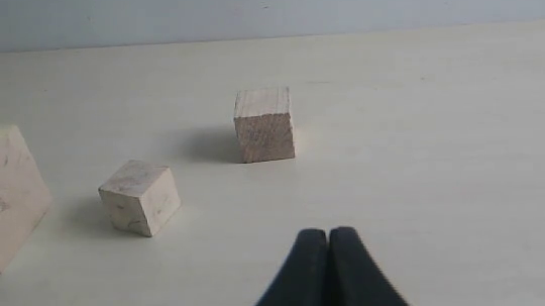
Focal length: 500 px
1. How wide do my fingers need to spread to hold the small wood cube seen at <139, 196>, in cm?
6.0
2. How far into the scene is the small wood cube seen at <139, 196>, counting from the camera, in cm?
36.4
